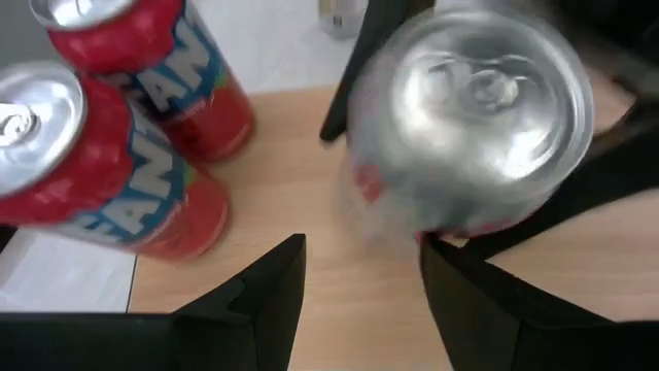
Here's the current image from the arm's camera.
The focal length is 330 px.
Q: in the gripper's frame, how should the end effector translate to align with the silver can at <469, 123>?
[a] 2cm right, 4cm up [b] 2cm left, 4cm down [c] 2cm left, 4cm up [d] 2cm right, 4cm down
a
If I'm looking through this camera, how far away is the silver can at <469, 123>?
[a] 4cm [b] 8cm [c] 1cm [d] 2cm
b
